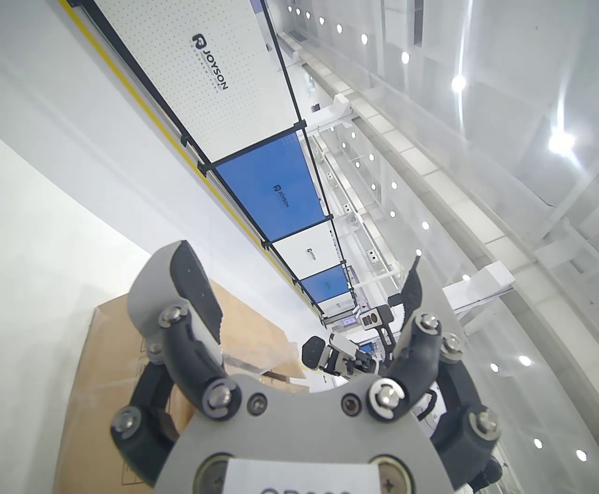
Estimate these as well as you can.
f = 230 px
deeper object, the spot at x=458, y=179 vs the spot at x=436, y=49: the spot at x=458, y=179
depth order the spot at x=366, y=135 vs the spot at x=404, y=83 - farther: the spot at x=366, y=135
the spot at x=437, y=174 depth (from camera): 735 cm
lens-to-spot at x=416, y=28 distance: 565 cm
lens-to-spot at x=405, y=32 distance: 571 cm
